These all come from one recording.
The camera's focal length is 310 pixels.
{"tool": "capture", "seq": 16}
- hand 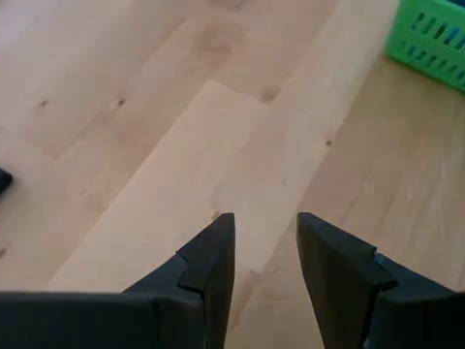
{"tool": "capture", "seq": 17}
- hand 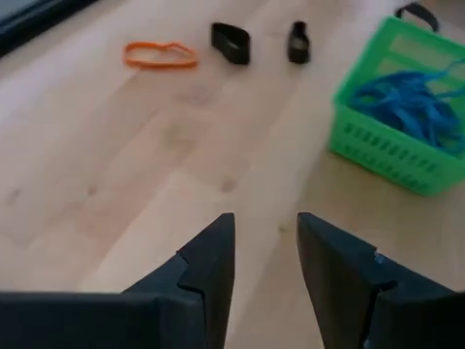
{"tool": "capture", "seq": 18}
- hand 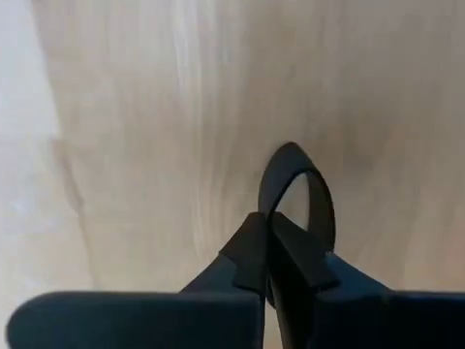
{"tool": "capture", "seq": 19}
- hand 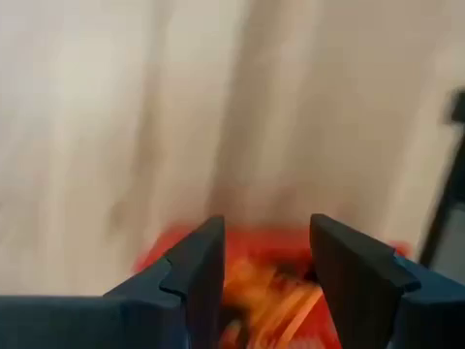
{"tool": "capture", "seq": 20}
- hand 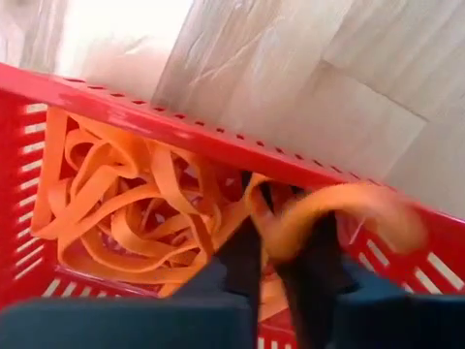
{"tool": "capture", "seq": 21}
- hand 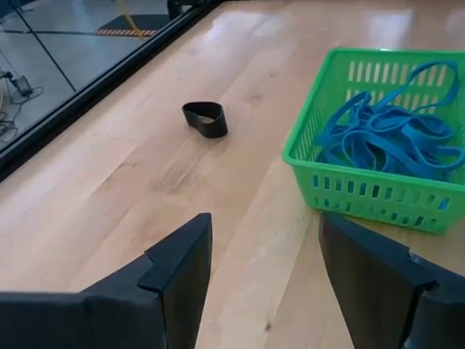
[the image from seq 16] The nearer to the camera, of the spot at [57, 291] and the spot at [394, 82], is the spot at [57, 291].
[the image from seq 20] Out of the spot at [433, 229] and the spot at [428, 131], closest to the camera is the spot at [433, 229].
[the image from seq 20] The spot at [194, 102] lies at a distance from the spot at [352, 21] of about six centimetres.
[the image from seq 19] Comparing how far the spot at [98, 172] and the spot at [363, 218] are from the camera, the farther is the spot at [363, 218].
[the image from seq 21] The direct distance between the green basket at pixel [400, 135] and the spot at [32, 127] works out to thirty-seven centimetres.
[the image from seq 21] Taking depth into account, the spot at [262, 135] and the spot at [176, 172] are nine centimetres apart.
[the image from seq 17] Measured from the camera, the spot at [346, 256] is seven centimetres away.
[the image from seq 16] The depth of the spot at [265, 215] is eighteen centimetres.
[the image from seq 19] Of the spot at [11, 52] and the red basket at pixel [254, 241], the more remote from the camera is the red basket at pixel [254, 241].
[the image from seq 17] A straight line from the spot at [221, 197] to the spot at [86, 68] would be nineteen centimetres long.
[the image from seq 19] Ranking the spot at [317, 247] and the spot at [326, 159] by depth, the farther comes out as the spot at [326, 159].
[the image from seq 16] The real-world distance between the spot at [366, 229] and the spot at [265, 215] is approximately six centimetres.
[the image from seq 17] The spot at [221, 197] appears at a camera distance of twenty-four centimetres.
